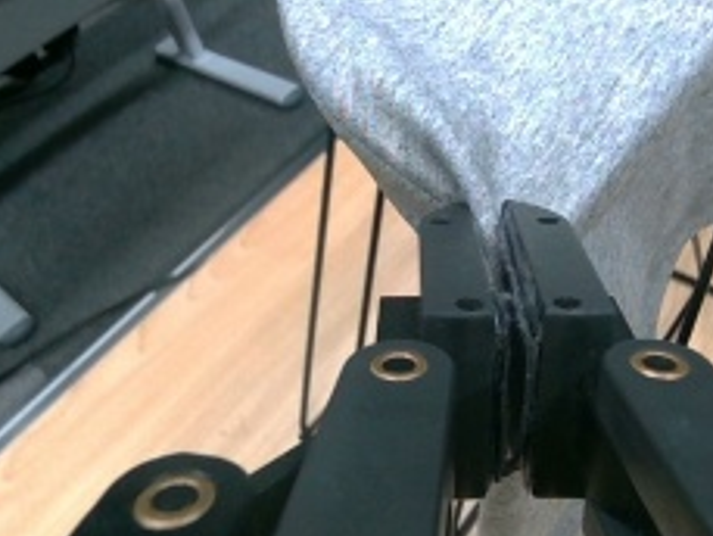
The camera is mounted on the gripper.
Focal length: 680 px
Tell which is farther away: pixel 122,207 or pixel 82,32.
Pixel 82,32
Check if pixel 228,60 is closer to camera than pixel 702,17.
No
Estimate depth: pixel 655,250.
Around 16.1 centimeters
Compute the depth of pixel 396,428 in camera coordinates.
Around 6.6 centimeters
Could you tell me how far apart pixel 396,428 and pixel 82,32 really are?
Around 231.9 centimeters
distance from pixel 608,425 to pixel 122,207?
Around 158.6 centimeters
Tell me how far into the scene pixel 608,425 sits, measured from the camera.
Around 7.2 centimeters
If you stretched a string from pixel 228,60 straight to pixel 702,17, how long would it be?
Around 176.2 centimeters
